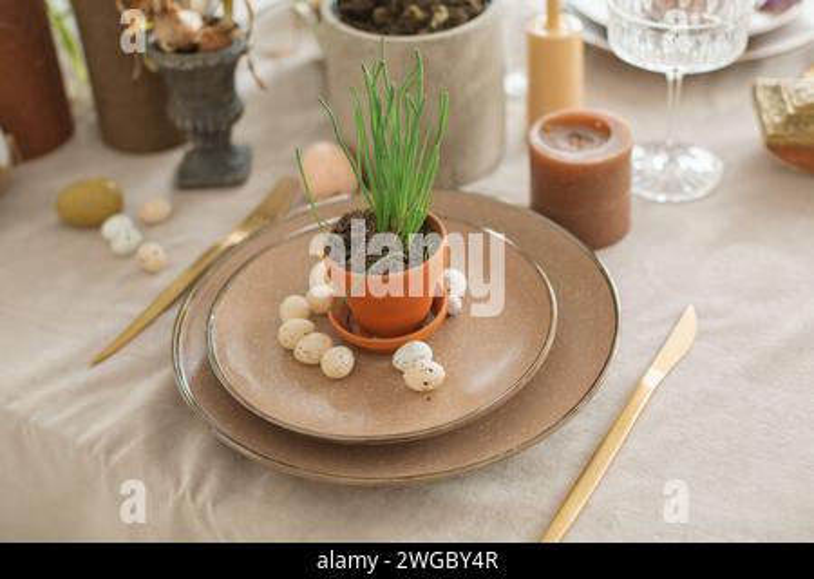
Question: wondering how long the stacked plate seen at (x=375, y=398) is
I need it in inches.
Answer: 10.3 inches

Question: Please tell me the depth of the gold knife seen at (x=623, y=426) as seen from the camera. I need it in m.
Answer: 1.081 metres

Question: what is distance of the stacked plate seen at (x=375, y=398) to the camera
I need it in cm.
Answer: 106.9 centimetres

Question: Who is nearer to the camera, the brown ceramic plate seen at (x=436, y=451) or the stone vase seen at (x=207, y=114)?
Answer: the brown ceramic plate

